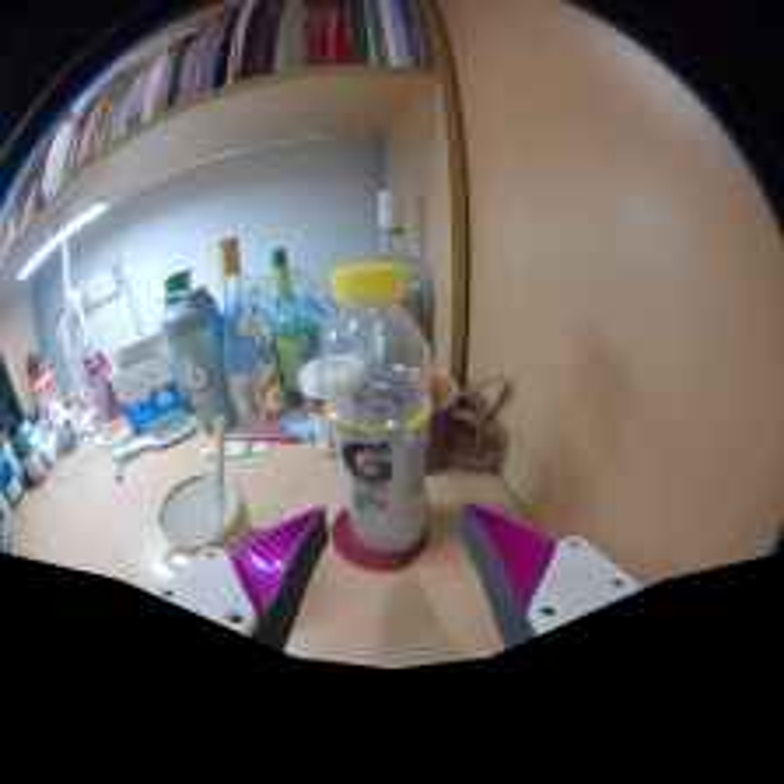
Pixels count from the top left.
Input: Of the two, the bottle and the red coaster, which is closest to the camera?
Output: The bottle.
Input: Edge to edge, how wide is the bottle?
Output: 63 millimeters.
